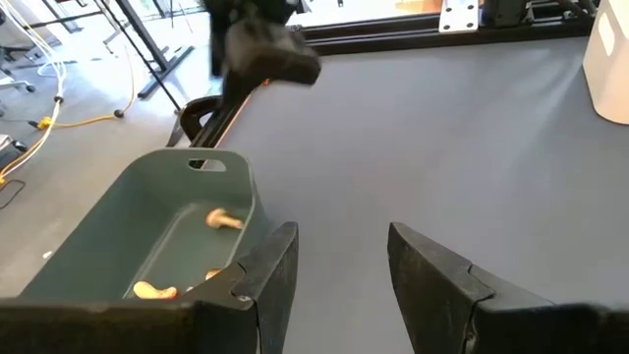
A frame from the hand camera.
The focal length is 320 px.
Q: on the wrist cam picture how far up or down is the grey-teal bin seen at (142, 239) from where the fingers aim
A: 10.8 centimetres down.
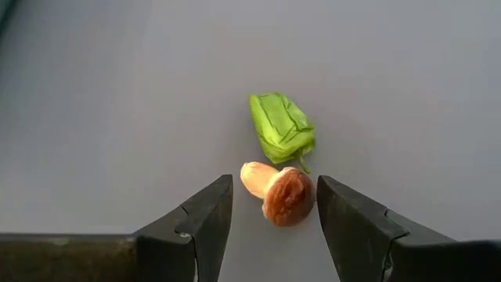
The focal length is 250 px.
Q: on the wrist cam picture how far up or down is the green leaf from where the fingers aim
A: 2.3 centimetres up.
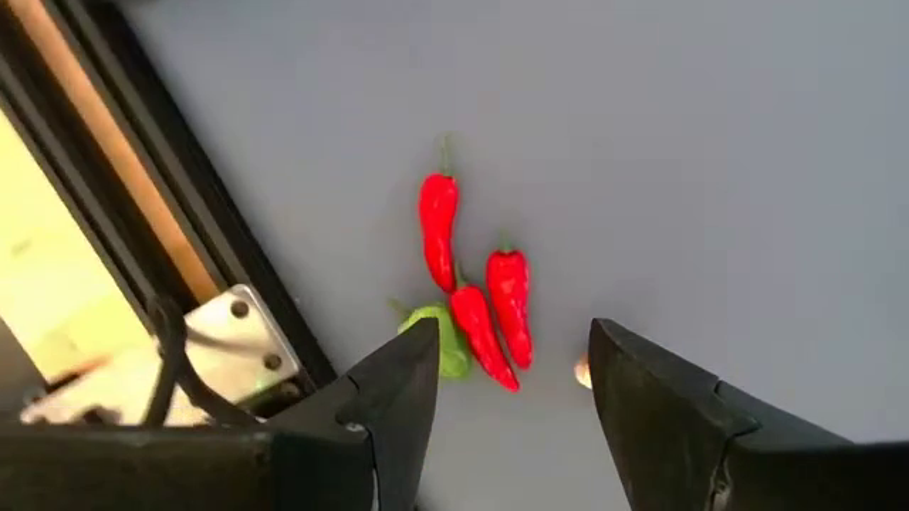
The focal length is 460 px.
Q: on the wrist cam picture how far up or down is the small green pepper from where the fingers aim
A: 6.1 centimetres down.
